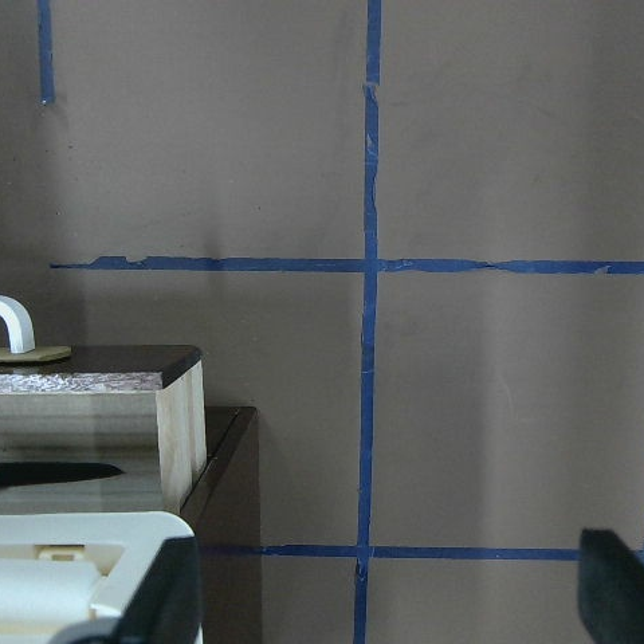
Measured sideways from the fingers, the position of the handle located at (6, 307) is twenty-one centimetres left.
Counting only the direction the gripper points, the handle located at (6, 307) is ahead of the jaw tips by twenty-two centimetres.
